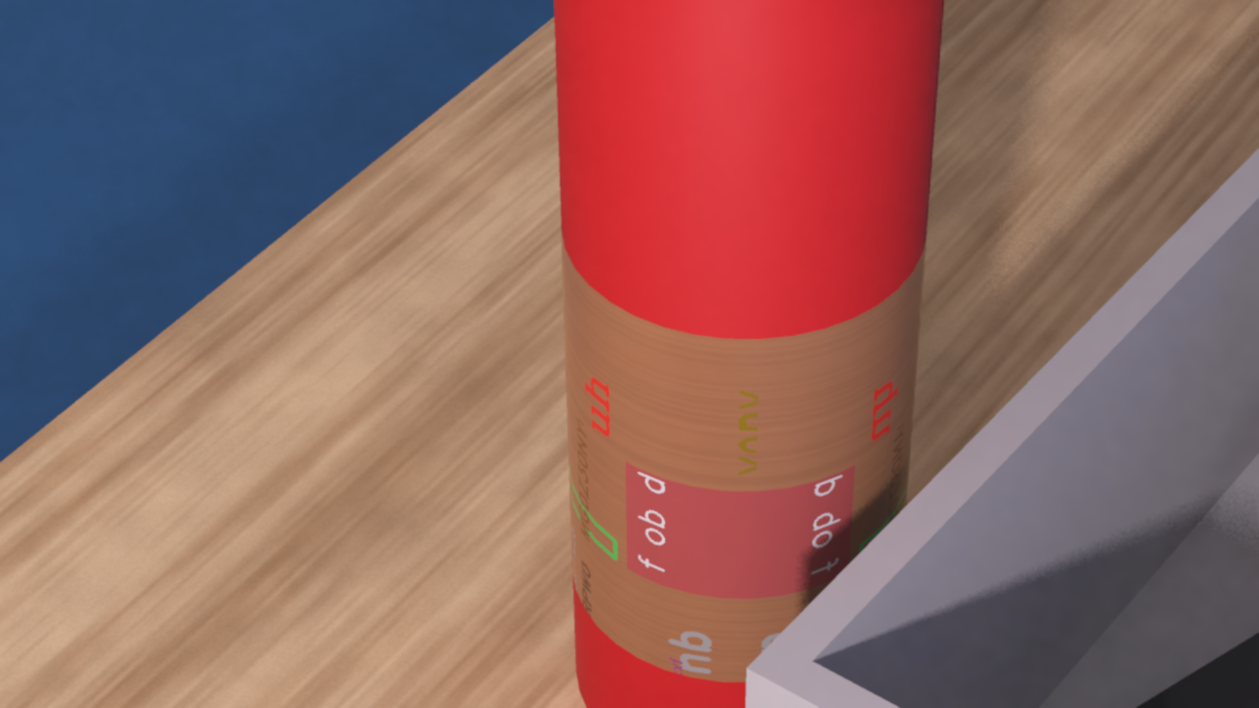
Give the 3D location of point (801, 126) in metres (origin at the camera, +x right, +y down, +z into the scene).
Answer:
(0.037, -0.049, 0.594)

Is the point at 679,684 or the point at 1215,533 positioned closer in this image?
the point at 679,684

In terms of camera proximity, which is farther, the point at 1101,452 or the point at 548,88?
the point at 548,88

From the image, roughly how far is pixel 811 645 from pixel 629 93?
127 millimetres

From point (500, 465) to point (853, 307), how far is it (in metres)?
0.22

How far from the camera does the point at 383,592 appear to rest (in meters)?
0.79

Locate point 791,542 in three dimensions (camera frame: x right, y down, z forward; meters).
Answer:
(0.040, 0.046, 0.676)

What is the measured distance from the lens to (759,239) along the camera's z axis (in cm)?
61.3

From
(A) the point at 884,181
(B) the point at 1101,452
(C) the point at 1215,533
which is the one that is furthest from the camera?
(C) the point at 1215,533

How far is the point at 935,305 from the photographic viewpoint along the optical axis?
884 mm

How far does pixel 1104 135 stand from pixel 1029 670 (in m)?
0.28

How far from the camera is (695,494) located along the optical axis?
666mm

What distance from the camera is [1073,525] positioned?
71.1 cm

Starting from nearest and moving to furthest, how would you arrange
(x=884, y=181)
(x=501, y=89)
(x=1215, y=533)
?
(x=884, y=181) → (x=1215, y=533) → (x=501, y=89)

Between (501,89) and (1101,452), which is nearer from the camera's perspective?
(1101,452)

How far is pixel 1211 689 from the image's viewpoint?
0.72 meters

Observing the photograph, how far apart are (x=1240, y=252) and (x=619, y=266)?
194 mm

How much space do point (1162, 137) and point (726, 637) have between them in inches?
13.18

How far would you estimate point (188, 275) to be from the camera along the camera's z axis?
1.96 metres

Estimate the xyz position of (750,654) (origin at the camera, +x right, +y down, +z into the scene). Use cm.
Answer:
(3.1, 7.6, 70.0)

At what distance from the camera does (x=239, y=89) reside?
213.3cm

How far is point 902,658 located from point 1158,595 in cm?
15.7

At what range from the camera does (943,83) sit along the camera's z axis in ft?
3.21
